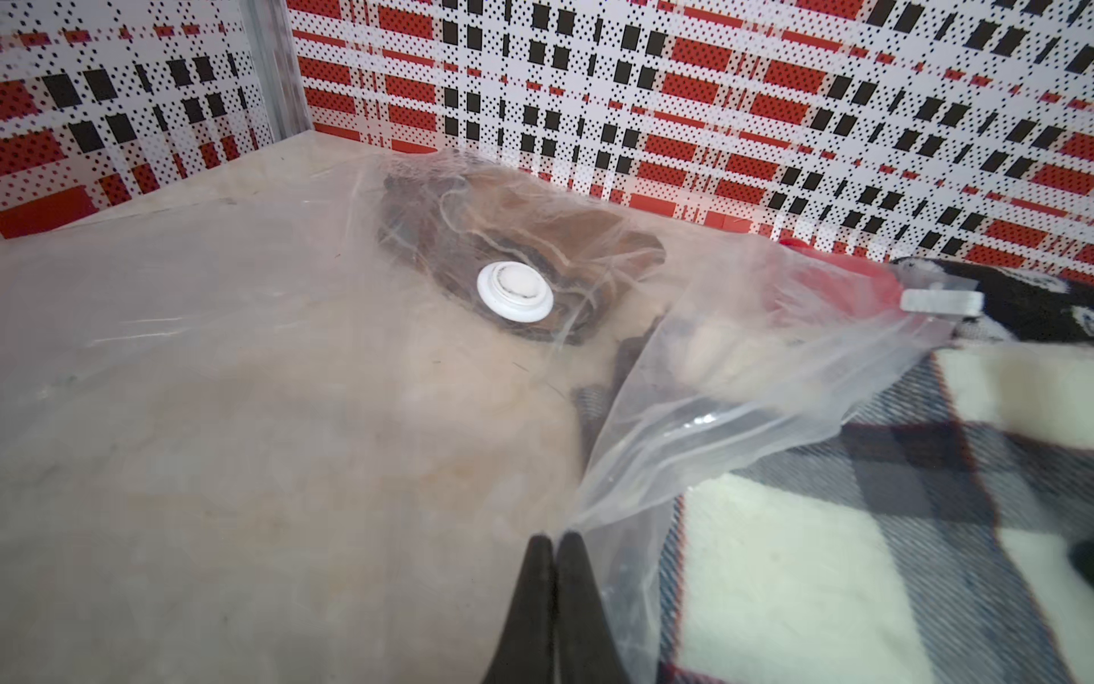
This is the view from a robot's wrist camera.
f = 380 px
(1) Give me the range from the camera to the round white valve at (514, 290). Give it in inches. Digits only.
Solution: 12.0
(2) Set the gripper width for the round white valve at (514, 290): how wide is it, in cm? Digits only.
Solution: 6.6
